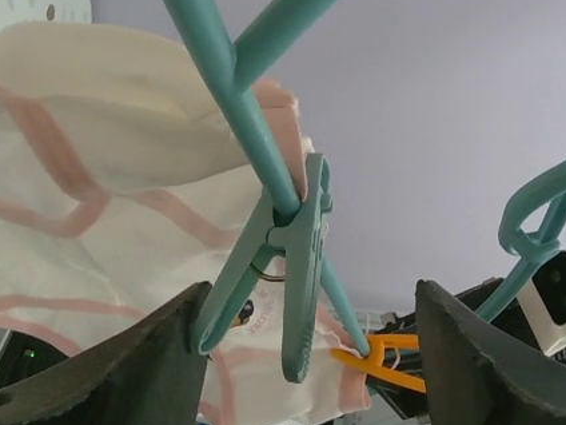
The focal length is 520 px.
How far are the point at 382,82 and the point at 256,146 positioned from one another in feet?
1.768

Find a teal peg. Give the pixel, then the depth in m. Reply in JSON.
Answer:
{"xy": [294, 270], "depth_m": 0.131}

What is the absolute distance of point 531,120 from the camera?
25.20 inches

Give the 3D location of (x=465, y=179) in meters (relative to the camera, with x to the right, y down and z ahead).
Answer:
(0.256, -0.046, 0.706)

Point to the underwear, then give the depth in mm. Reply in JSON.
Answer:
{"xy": [83, 163], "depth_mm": 178}

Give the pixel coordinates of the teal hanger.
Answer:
(210, 23)

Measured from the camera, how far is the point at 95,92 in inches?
6.51

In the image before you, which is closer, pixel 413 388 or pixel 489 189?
pixel 413 388

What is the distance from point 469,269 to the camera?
830 mm

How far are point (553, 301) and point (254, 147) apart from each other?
0.990ft

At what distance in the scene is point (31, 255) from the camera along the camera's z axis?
0.797 ft

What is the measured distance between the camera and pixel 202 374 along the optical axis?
140 millimetres

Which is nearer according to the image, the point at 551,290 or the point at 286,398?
the point at 286,398

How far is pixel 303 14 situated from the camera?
0.249 feet

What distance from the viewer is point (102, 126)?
0.550 ft

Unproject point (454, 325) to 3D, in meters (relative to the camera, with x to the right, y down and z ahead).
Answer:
(0.035, 0.023, 0.103)

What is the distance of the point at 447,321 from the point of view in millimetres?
108

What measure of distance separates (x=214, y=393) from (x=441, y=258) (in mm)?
594

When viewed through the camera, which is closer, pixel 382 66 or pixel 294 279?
pixel 294 279

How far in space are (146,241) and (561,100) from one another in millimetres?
597
